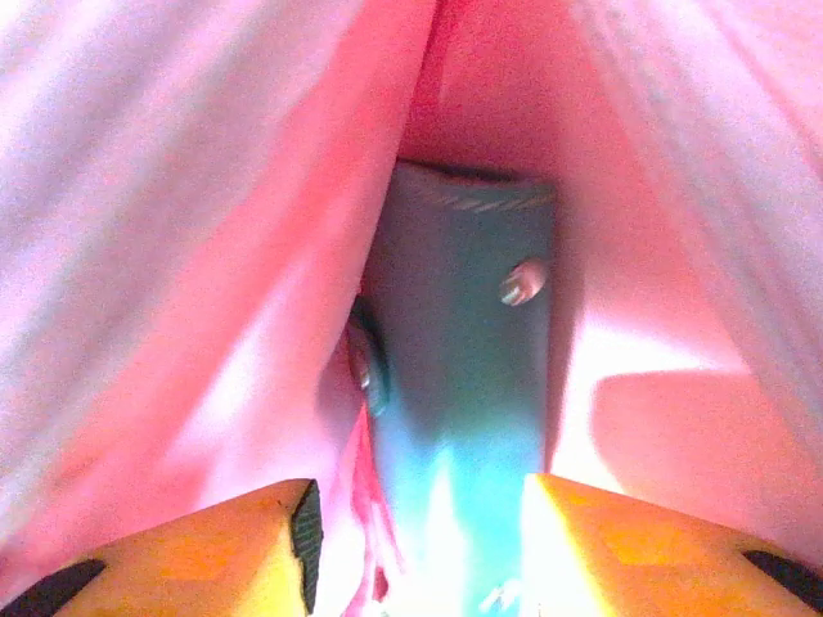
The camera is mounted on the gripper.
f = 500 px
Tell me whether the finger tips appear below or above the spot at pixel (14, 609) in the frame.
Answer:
Above
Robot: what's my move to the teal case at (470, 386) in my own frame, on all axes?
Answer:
Right 0.009 m / up 0.019 m / forward 0.010 m
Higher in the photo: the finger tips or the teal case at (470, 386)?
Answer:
The teal case at (470, 386)
